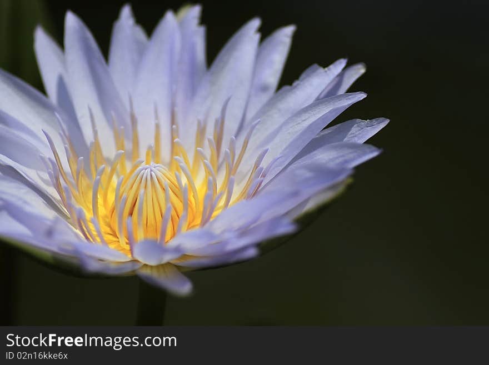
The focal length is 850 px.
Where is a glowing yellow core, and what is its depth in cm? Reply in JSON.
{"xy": [149, 186], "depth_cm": 20.2}
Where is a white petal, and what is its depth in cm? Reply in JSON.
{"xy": [158, 83], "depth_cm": 21.8}
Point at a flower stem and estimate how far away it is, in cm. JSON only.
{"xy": [150, 305], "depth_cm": 18.3}
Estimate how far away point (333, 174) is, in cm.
17.1
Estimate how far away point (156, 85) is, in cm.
21.8
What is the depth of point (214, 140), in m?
0.21
